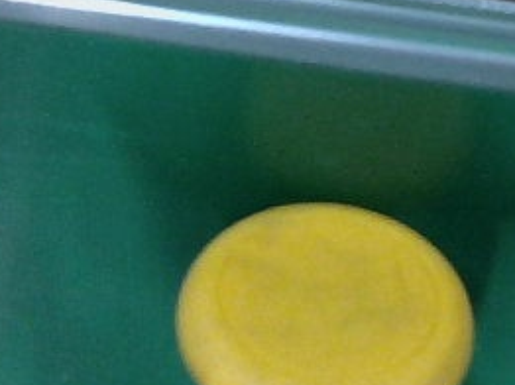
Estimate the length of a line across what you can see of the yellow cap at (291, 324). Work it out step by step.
Actual size ≈ 4.7 cm
Edges: (177, 324), (472, 324)
Size in the image = 472 - 177 = 295 px
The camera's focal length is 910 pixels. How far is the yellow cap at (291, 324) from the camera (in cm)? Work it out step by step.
Distance = focal length * actual size / size in the image = 910 * 4.7 / 295 = 14.5 cm
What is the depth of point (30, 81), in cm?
15.3
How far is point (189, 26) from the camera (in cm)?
12.4
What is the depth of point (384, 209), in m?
0.160
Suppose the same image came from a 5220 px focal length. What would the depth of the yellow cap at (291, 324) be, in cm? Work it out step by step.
Distance = focal length * actual size / size in the image = 5220 * 4.7 / 295 = 83.2 cm
